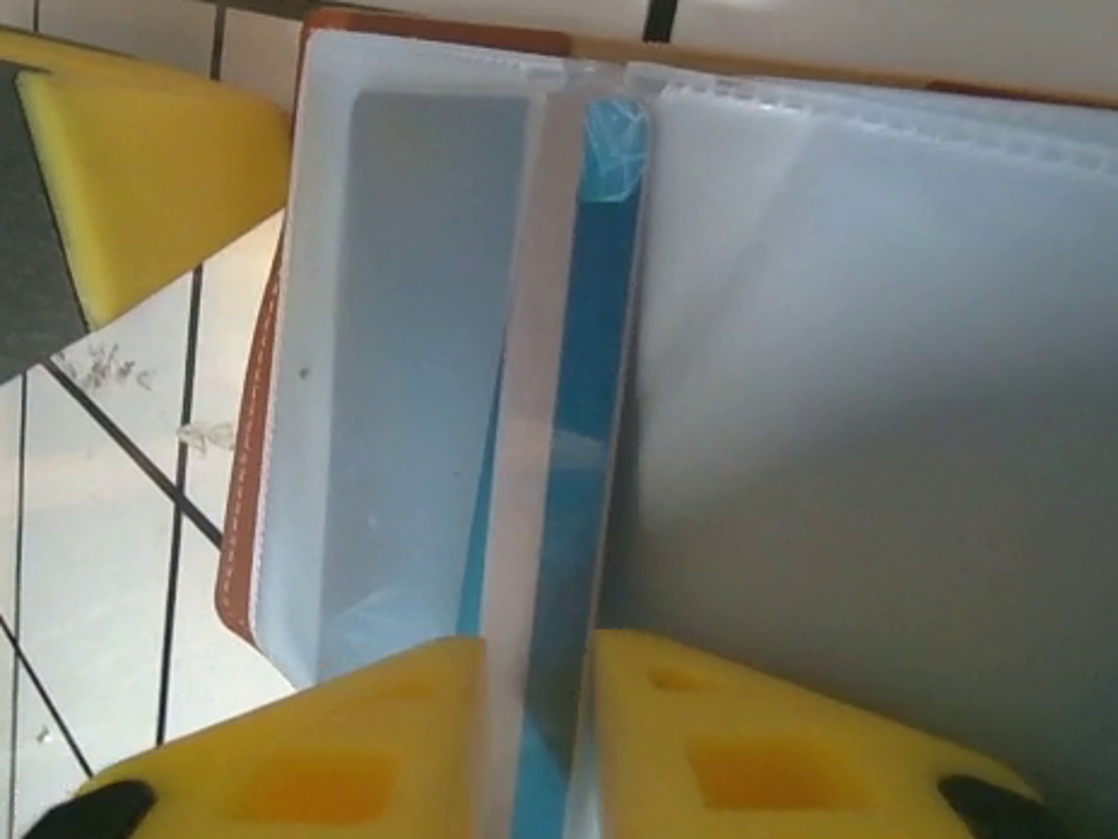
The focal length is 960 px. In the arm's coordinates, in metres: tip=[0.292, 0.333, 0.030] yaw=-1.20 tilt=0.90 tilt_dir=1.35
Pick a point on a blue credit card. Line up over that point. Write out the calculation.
Blue credit card: at (584, 418)
Spot straight below the gripper: (548, 680)
Offset right in the image ~ 0.005 m
Offset up in the image ~ 0.026 m
Image right, in the arm's axes = (cos(yaw), sin(yaw)) = (cos(-1.20), sin(-1.20)) = (0.362, -0.932)
Image up, in the arm's axes = (-sin(yaw), cos(yaw)) = (0.932, 0.362)
Move = offset right * image right + offset up * image up = 0.005 * (0.362, -0.932) + 0.026 * (0.932, 0.362) = (0.026, 0.005) m
New position = tip + move = (0.292, 0.333) + (0.026, 0.005) = (0.318, 0.338) m
Distance to move = sqrt(0.026**2 + 0.005**2) = 0.026 m
Lined up already (within 0.02 m)? 0.026 >= 0.02, so no
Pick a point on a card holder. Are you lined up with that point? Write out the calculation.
Card holder: at (242, 514)
Spot straight below the gripper: (548, 680)
Offset right in the image ~ -0.076 m
Offset up in the image ~ 0.005 m
Image right, in the arm's axes = (cos(yaw), sin(yaw)) = (cos(-1.20), sin(-1.20)) = (0.362, -0.932)
Image up, in the arm's axes = (-sin(yaw), cos(yaw)) = (0.932, 0.362)
Move = offset right * image right + offset up * image up = -0.076 * (0.362, -0.932) + 0.005 * (0.932, 0.362) = (-0.023, 0.073) m
New position = tip + move = (0.292, 0.333) + (-0.023, 0.073) = (0.269, 0.406) m
Distance to move = sqrt((-0.023)**2 + 0.073**2) = 0.077 m
Lined up (within 0.02 m)? 0.077 >= 0.02, so no
